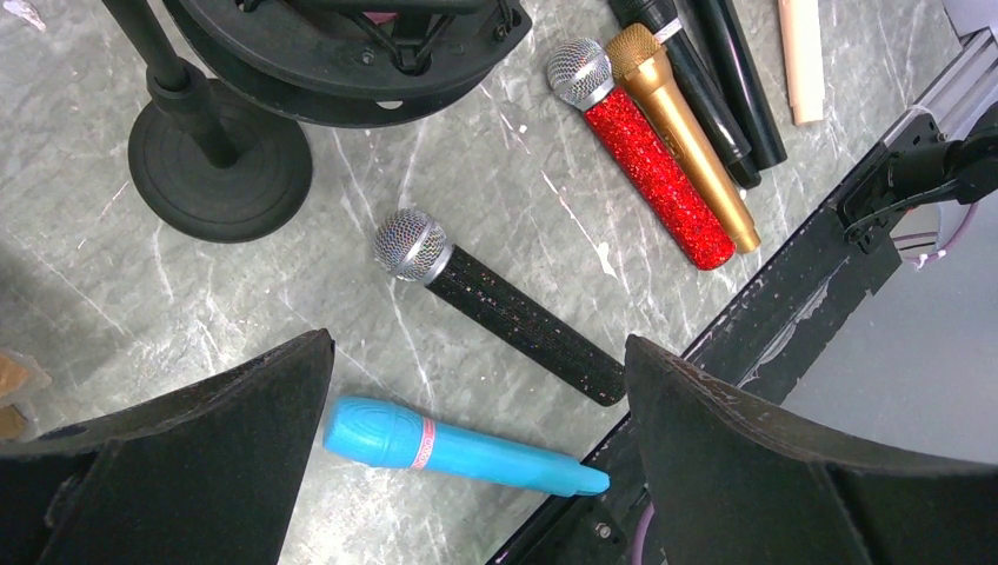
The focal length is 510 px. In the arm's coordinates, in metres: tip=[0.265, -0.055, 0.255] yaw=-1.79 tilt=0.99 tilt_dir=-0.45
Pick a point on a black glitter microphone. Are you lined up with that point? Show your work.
Black glitter microphone: at (417, 256)
Where the gripper would land if it went straight down: (380, 327)
Offset right in the picture ≈ 0.018 m
Offset up in the picture ≈ 0.050 m
Picture right, in the arm's axes = (cos(yaw), sin(yaw)) = (cos(-1.79), sin(-1.79)) = (-0.217, -0.976)
Picture up, in the arm's axes = (-sin(yaw), cos(yaw)) = (0.976, -0.217)
Move = offset right · picture right + offset up · picture up = 0.018 · (-0.217, -0.976) + 0.050 · (0.976, -0.217) = (0.045, -0.028) m
Target = tip + move = (0.265, -0.055) + (0.045, -0.028) = (0.310, -0.083) m
Length of the move = √(0.045² + (-0.028)²) = 0.053 m
Lined up (within 0.02 m)? 0.053 ≥ 0.02, so no
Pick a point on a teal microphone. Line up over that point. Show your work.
Teal microphone: at (379, 434)
Where the gripper would land if it went straight down: (380, 327)
Offset right in the picture ≈ -0.003 m
Offset up in the picture ≈ -0.070 m
Picture right, in the arm's axes = (cos(yaw), sin(yaw)) = (cos(-1.79), sin(-1.79)) = (-0.217, -0.976)
Picture up, in the arm's axes = (-sin(yaw), cos(yaw)) = (0.976, -0.217)
Move = offset right · picture right + offset up · picture up = -0.003 · (-0.217, -0.976) + (-0.070) · (0.976, -0.217) = (-0.068, 0.018) m
Target = tip + move = (0.265, -0.055) + (-0.068, 0.018) = (0.197, -0.037) m
Length of the move = √((-0.068)² + 0.018²) = 0.070 m
Lined up before moving (within 0.02 m)? 0.070 ≥ 0.02, so no
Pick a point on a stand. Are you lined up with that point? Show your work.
Stand: at (219, 158)
Where the gripper would land if it went straight down: (380, 327)
Offset right in the picture ≈ -0.106 m
Offset up in the picture ≈ 0.104 m
Picture right, in the arm's axes = (cos(yaw), sin(yaw)) = (cos(-1.79), sin(-1.79)) = (-0.217, -0.976)
Picture up, in the arm's axes = (-sin(yaw), cos(yaw)) = (0.976, -0.217)
Move = offset right · picture right + offset up · picture up = -0.106 · (-0.217, -0.976) + 0.104 · (0.976, -0.217) = (0.125, 0.081) m
Target = tip + move = (0.265, -0.055) + (0.125, 0.081) = (0.390, 0.026) m
Length of the move = √(0.125² + 0.081²) = 0.149 m
Lined up (within 0.02 m)? 0.149 ≥ 0.02, so no
